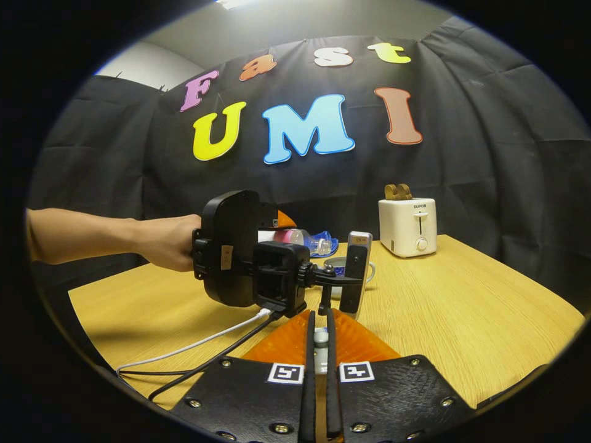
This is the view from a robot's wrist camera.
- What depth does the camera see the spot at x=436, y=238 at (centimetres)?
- about 41.7 cm
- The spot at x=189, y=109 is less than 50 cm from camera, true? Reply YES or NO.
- NO
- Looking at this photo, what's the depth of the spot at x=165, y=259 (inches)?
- about 7.2 in
